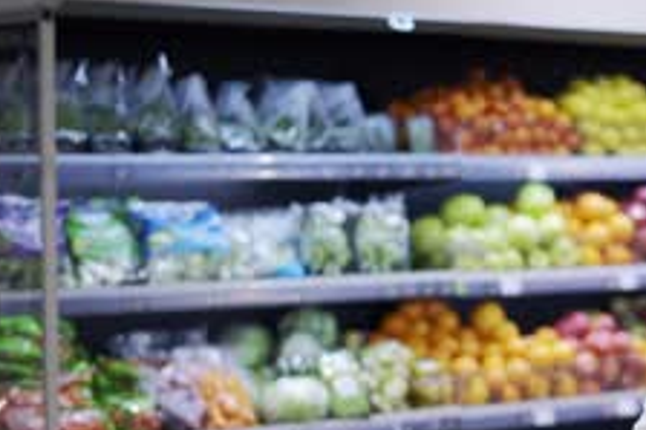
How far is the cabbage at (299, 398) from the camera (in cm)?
482.0
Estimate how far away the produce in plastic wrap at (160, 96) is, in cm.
460.2
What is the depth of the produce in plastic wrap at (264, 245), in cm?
481.4
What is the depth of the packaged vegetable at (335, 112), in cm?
497.7
